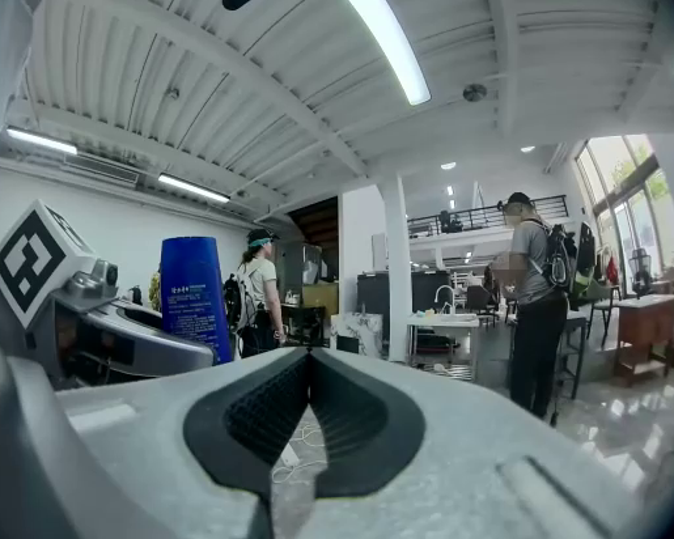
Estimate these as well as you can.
From the viewpoint of this photo, the spot at [381, 80] is 4 feet away.
From the viewpoint of this photo, the spot at [371, 101] is 5 feet away.
From the viewpoint of this photo, the spot at [194, 141] is 6 feet away.
From the viewpoint of this photo, the spot at [199, 198] is 11 feet away.
